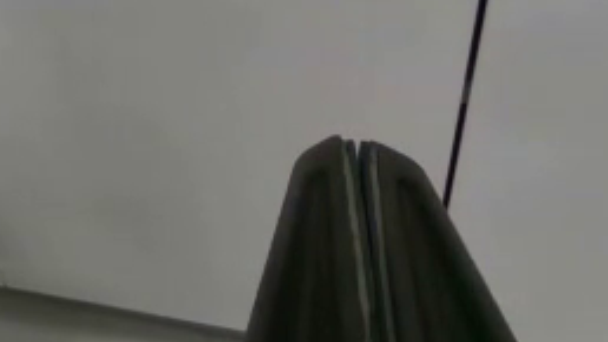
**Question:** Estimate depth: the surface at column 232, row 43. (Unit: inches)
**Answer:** ~17.1in.

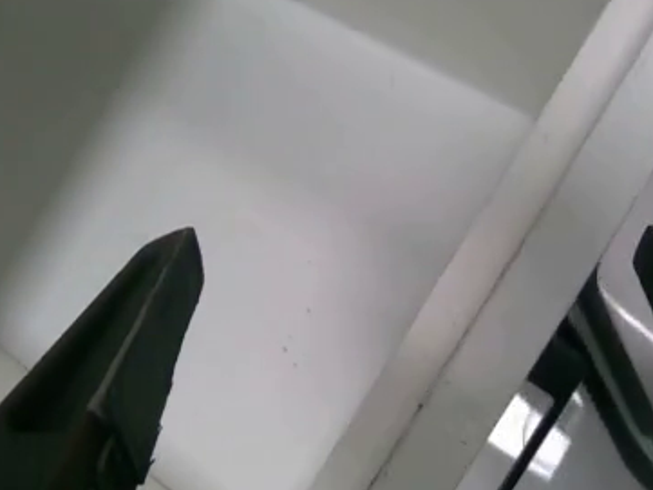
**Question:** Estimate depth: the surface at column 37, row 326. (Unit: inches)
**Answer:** ~15.2in.

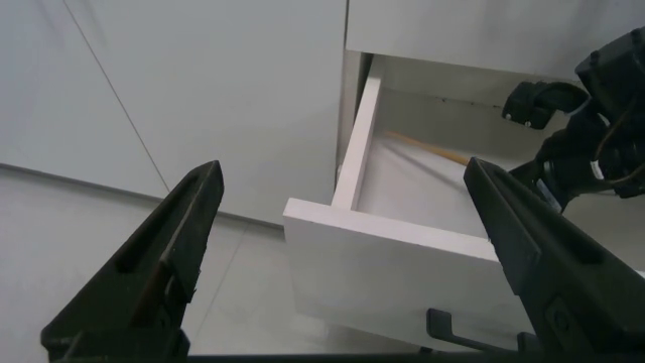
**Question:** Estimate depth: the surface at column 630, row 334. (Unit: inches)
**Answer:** ~2.4in.

